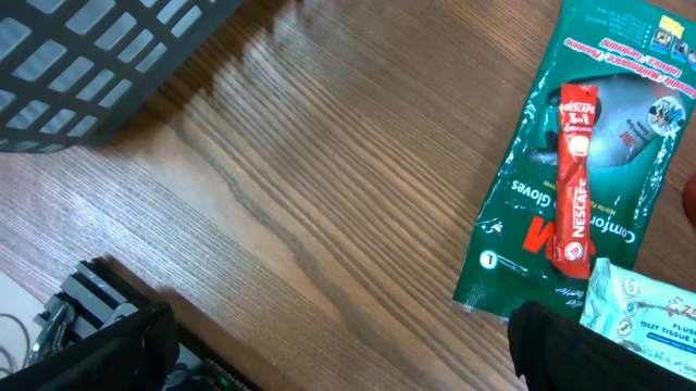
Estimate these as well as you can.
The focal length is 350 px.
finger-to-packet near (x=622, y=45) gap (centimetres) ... 34
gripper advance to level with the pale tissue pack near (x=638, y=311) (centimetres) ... 13
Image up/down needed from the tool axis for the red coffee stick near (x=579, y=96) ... up
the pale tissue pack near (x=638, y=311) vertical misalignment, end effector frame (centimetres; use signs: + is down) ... 12
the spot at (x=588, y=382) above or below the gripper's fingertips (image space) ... below
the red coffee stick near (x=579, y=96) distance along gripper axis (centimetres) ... 22
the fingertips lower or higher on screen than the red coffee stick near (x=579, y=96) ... lower
